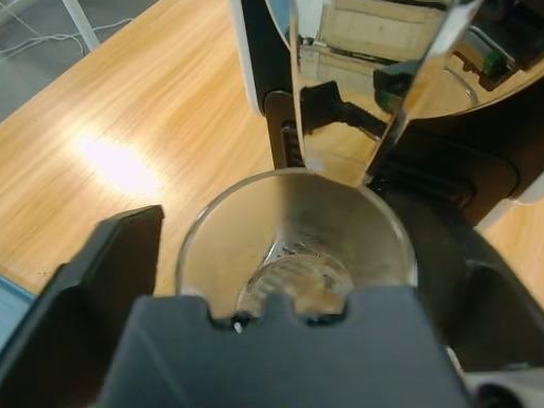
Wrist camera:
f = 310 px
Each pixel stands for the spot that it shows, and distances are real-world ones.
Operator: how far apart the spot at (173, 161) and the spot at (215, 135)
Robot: 4.4 centimetres.
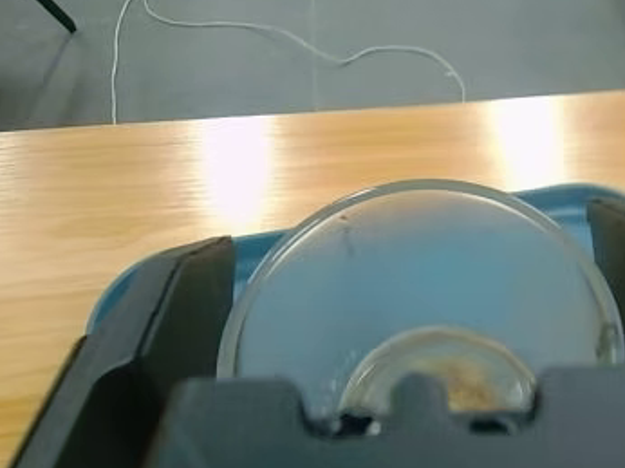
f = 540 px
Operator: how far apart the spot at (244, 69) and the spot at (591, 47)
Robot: 96.7 centimetres.
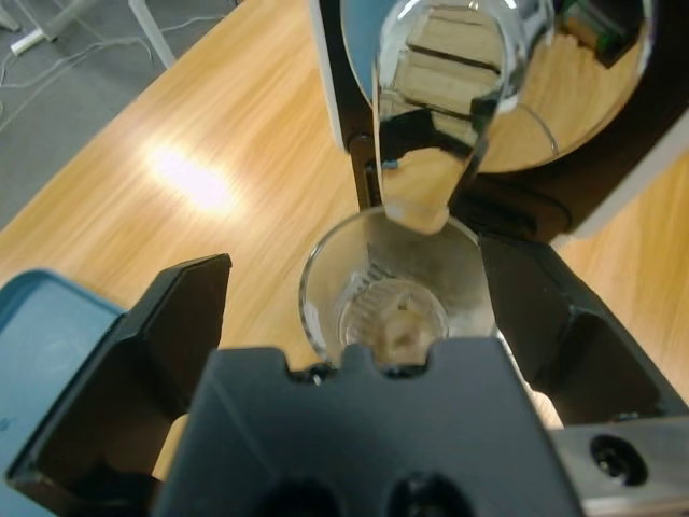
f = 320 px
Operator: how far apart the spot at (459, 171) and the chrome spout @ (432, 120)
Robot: 1.4 centimetres.
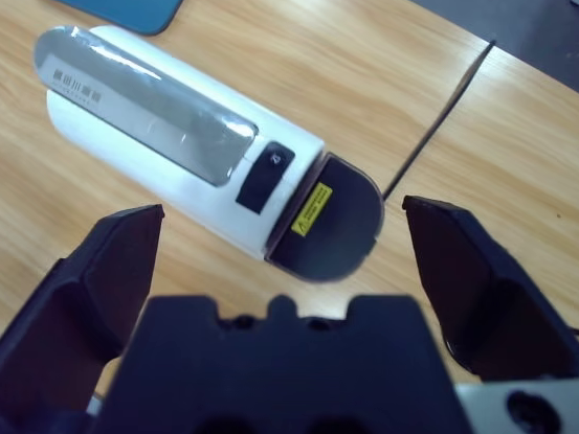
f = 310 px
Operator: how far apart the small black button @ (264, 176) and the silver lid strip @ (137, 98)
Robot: 10.0 centimetres.
